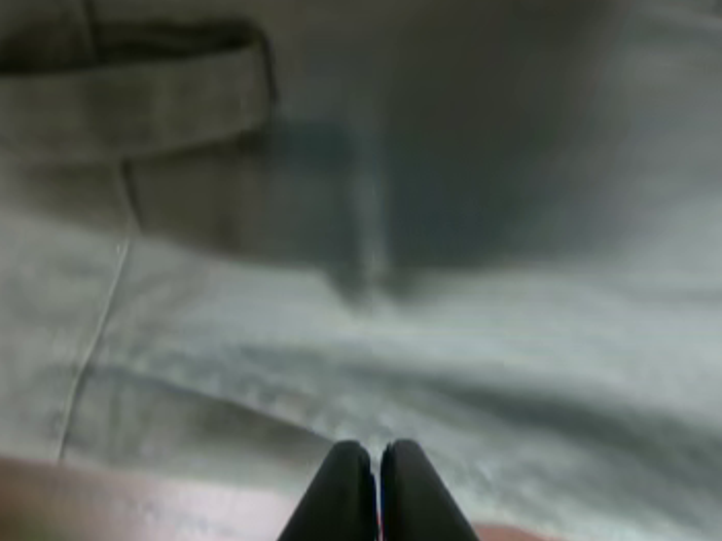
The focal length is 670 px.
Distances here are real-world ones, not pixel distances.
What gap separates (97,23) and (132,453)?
0.305 feet

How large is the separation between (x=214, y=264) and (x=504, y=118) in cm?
6.1

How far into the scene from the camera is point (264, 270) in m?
0.130

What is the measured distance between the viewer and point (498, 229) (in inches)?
4.89

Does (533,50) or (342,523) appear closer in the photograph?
(342,523)

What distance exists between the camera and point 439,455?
0.499ft

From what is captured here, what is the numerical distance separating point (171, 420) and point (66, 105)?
73 mm

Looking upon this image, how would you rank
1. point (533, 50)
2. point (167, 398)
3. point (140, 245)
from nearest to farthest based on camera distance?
point (533, 50) < point (140, 245) < point (167, 398)

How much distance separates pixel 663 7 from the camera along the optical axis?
10.1 cm

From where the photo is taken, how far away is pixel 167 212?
0.122 metres

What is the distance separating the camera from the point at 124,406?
148 mm

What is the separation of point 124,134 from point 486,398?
0.090 meters

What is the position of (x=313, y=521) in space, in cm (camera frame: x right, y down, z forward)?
(-0.5, 2.6, 6.9)

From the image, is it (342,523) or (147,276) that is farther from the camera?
(147,276)

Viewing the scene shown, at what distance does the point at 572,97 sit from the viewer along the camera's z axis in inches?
4.29

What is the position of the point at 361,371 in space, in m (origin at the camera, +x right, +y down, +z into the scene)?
(0.000, 0.021, 0.142)

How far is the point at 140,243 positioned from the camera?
126mm

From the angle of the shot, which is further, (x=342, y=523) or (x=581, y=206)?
(x=581, y=206)

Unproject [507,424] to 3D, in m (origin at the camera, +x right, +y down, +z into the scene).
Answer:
(0.032, 0.034, 0.149)

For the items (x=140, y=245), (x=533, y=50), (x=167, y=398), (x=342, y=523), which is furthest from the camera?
(x=167, y=398)

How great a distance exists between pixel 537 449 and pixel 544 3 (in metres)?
0.099

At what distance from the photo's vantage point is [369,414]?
14.7 centimetres
